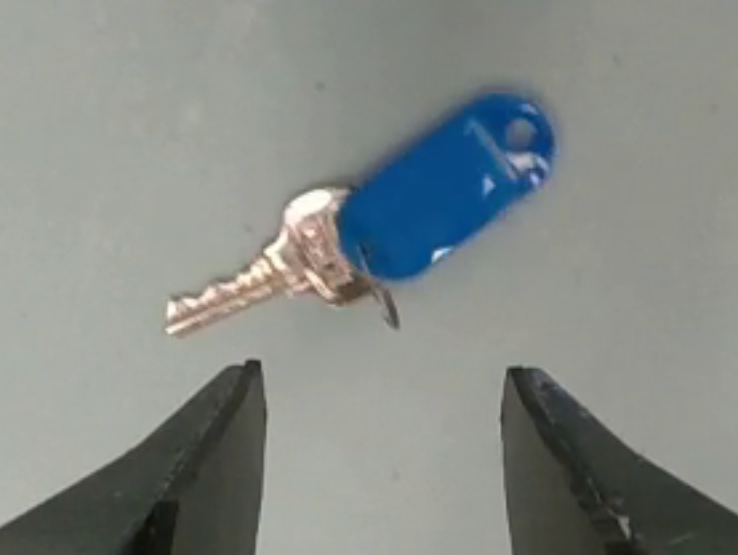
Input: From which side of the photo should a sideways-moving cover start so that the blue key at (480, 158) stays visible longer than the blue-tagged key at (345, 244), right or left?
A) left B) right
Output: A
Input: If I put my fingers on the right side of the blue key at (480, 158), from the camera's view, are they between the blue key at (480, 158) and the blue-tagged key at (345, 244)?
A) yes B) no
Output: B
